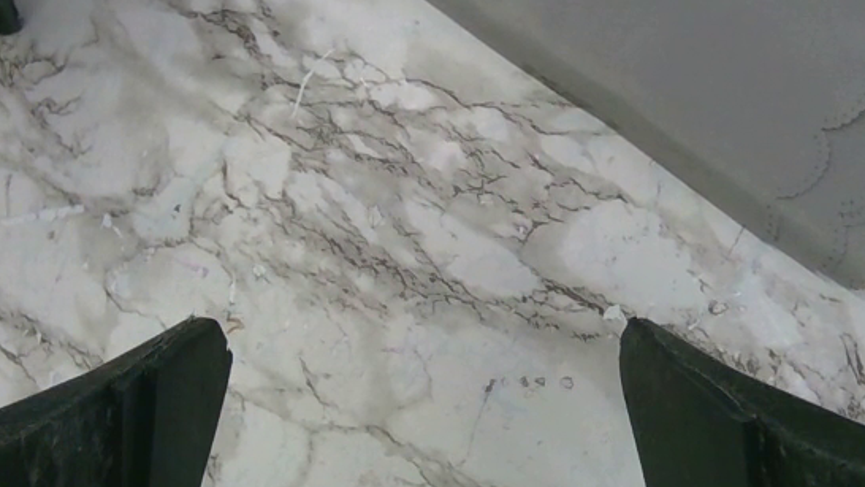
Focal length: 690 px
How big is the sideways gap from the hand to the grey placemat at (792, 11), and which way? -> right: 15.3 centimetres
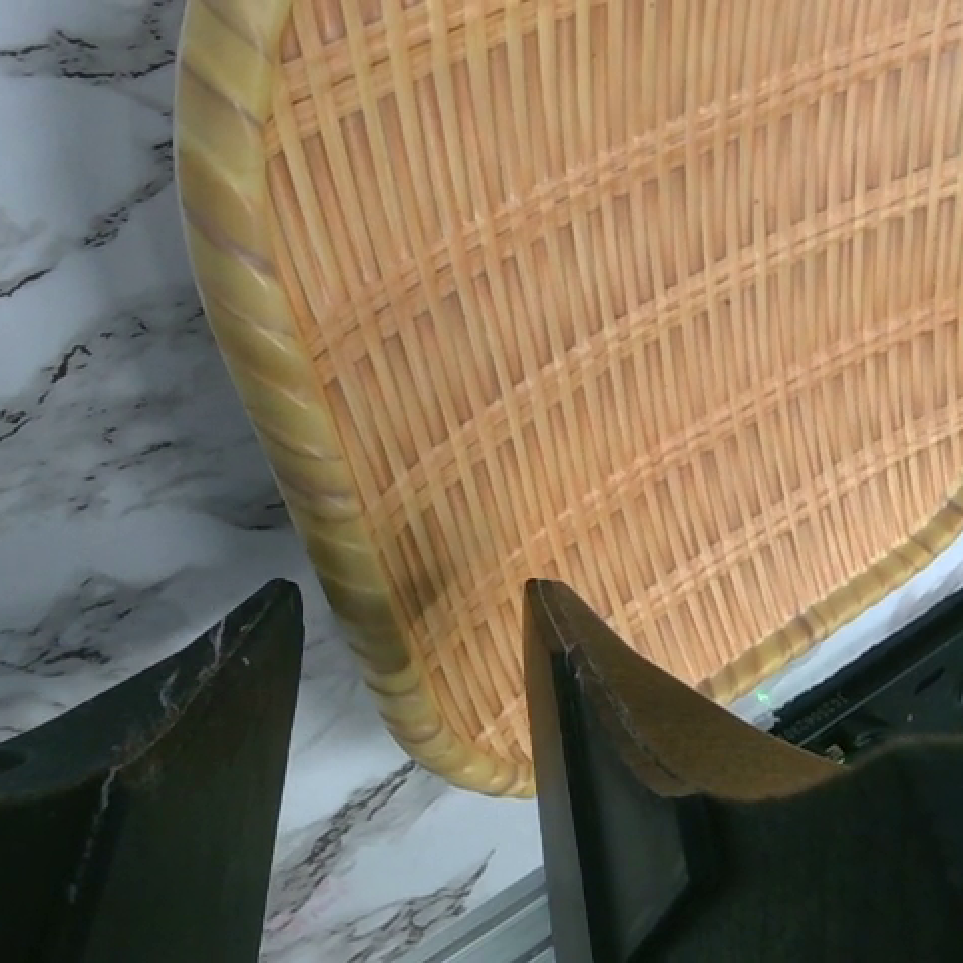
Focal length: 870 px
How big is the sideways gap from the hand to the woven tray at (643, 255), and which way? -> right: 4.1 centimetres
